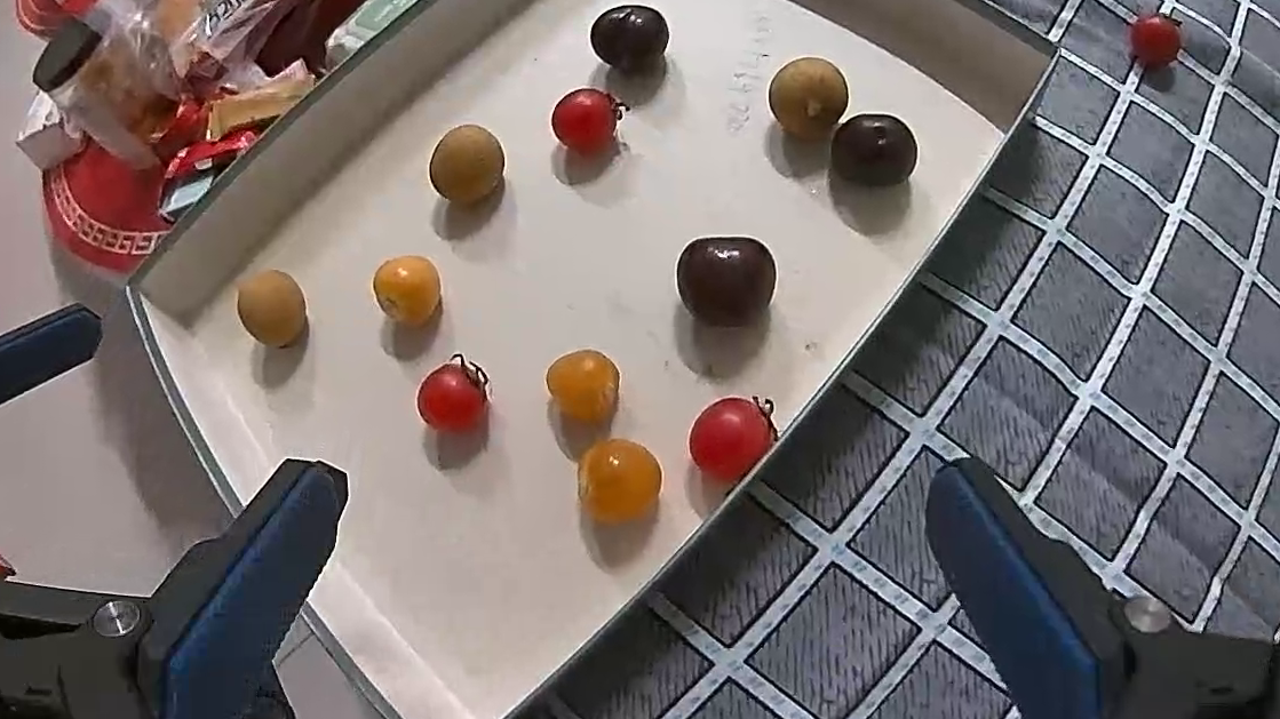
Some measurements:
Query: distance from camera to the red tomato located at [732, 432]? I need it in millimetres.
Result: I'd estimate 180 millimetres.
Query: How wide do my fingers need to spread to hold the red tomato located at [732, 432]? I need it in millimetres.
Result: About 25 millimetres across.
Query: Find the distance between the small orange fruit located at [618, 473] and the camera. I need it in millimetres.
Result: Somewhere near 180 millimetres.
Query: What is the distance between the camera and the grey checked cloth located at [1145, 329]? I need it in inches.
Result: 7.4 inches or so.
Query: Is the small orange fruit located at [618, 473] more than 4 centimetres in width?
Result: no
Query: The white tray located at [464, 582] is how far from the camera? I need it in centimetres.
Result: 18.9 centimetres, roughly.
